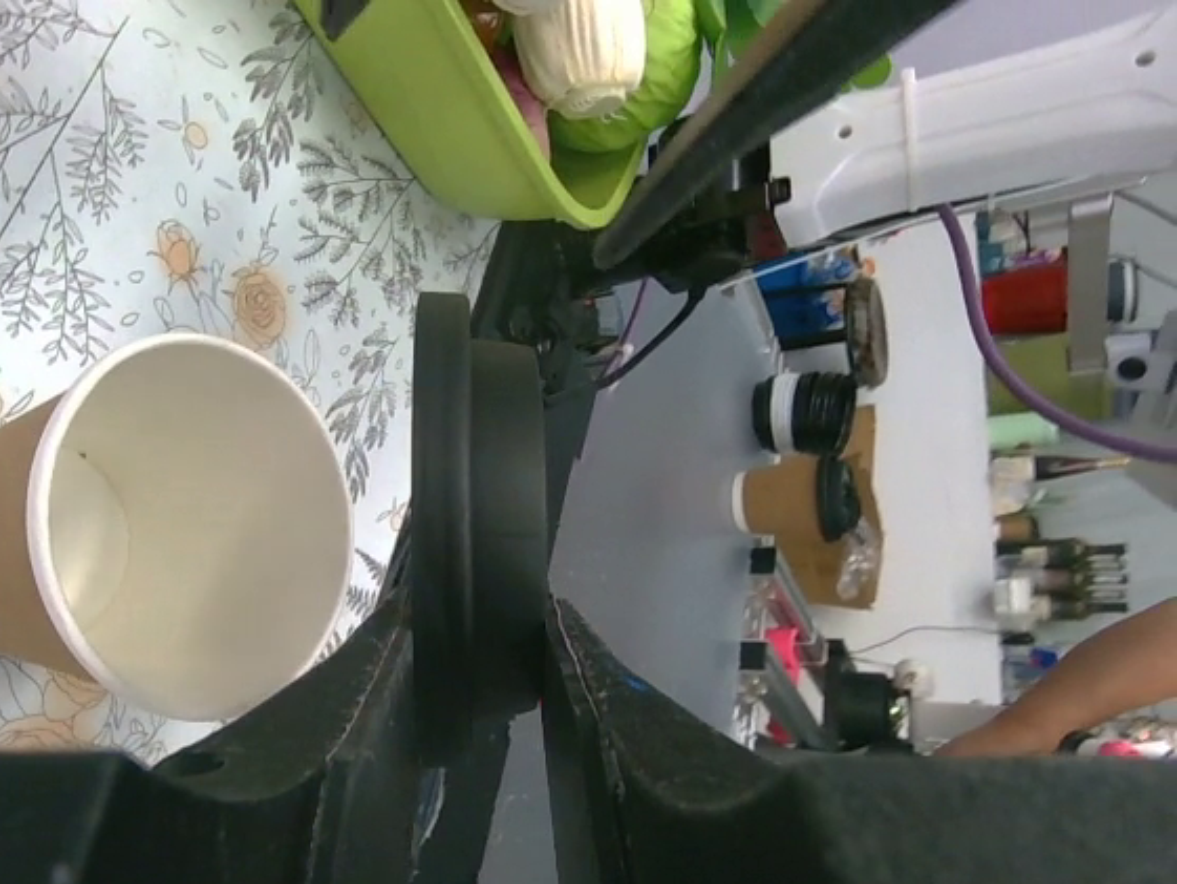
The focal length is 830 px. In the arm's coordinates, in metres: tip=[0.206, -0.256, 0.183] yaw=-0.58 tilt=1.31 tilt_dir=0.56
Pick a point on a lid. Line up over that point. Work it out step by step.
Lid: at (479, 504)
Going straight down, the gripper lands at: (15, 631)
Error right in the picture ~ -0.025 m (measured parallel to the ground, though from here the point appears right of the landing spot)
Error up in the picture ~ 0.014 m
Picture right, in the arm's axes = (cos(yaw), sin(yaw)) = (cos(-0.58), sin(-0.58)) = (0.836, -0.548)
Picture up, in the arm's axes = (-sin(yaw), cos(yaw)) = (0.548, 0.836)
Move = error right * picture right + error up * picture up = -0.025 * (0.836, -0.548) + 0.014 * (0.548, 0.836) = (-0.013, 0.025) m
New position = tip + move = (0.206, -0.256) + (-0.013, 0.025) = (0.193, -0.231) m
Length of the move = sqrt((-0.013)**2 + 0.025**2) = 0.028 m
Lined up already (within 0.02 m)? 0.028 >= 0.02, so no
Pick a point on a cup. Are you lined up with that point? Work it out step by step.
Cup: at (173, 528)
Going straight down, the gripper lands at: (15, 631)
Error right in the picture ~ 0.030 m
Error up in the picture ~ 0.033 m
Picture right, in the arm's axes = (cos(yaw), sin(yaw)) = (cos(-0.58), sin(-0.58)) = (0.836, -0.548)
Picture up, in the arm's axes = (-sin(yaw), cos(yaw)) = (0.548, 0.836)
Move = error right * picture right + error up * picture up = 0.030 * (0.836, -0.548) + 0.033 * (0.548, 0.836) = (0.043, 0.011) m
New position = tip + move = (0.206, -0.256) + (0.043, 0.011) = (0.249, -0.245) m
Length of the move = sqrt(0.043**2 + 0.011**2) = 0.044 m
Lined up (within 0.02 m)? 0.044 >= 0.02, so no
